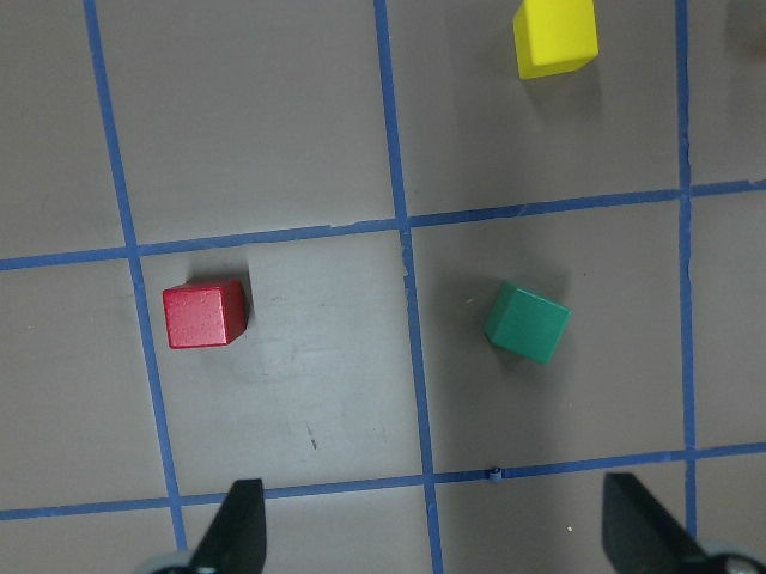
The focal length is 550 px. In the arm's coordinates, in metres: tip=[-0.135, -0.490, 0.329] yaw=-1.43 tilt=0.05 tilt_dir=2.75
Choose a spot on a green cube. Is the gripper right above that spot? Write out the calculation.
Green cube: pixel (524, 325)
Where the gripper would land: (409, 298)
Offset right in the picture ≈ 0.091 m
Offset up in the picture ≈ -0.014 m
Picture right, in the arm's axes = (cos(yaw), sin(yaw)) = (cos(-1.43), sin(-1.43)) = (0.140, -0.990)
Picture up, in the arm's axes = (-sin(yaw), cos(yaw)) = (0.990, 0.140)
Move = offset right × picture right + offset up × picture up = 0.091 × (0.140, -0.990) + (-0.014) × (0.990, 0.140) = (-0.001, -0.092) m
Goal = tip + move = (-0.135, -0.490) + (-0.001, -0.092) = (-0.136, -0.582) m
Distance to move = √((-0.001)² + (-0.092)²) = 0.092 m
Lined up (within 0.02 m)? 0.092 ≥ 0.02, so no
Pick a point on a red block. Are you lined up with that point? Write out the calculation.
Red block: pixel (204, 311)
Where the gripper would land: (409, 298)
Offset right in the picture ≈ -0.166 m
Offset up in the picture ≈ -0.002 m
Picture right, in the arm's axes = (cos(yaw), sin(yaw)) = (cos(-1.43), sin(-1.43)) = (0.140, -0.990)
Picture up, in the arm's axes = (-sin(yaw), cos(yaw)) = (0.990, 0.140)
Move = offset right × picture right + offset up × picture up = -0.166 × (0.140, -0.990) + (-0.002) × (0.990, 0.140) = (-0.025, 0.164) m
Goal = tip + move = (-0.135, -0.490) + (-0.025, 0.164) = (-0.160, -0.326) m
Distance to move = √((-0.025)² + 0.164²) = 0.166 m
Lined up (within 0.02 m)? 0.166 ≥ 0.02, so no
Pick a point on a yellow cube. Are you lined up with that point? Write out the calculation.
Yellow cube: pixel (554, 30)
Where the gripper would land: (409, 298)
Offset right in the picture ≈ 0.107 m
Offset up in the picture ≈ 0.209 m
Picture right, in the arm's axes = (cos(yaw), sin(yaw)) = (cos(-1.43), sin(-1.43)) = (0.140, -0.990)
Picture up, in the arm's axes = (-sin(yaw), cos(yaw)) = (0.990, 0.140)
Move = offset right × picture right + offset up × picture up = 0.107 × (0.140, -0.990) + 0.209 × (0.990, 0.140) = (0.222, -0.077) m
Goal = tip + move = (-0.135, -0.490) + (0.222, -0.077) = (0.087, -0.567) m
Distance to move = √(0.222² + (-0.077)²) = 0.235 m
Lined up (within 0.02 m)? 0.235 ≥ 0.02, so no
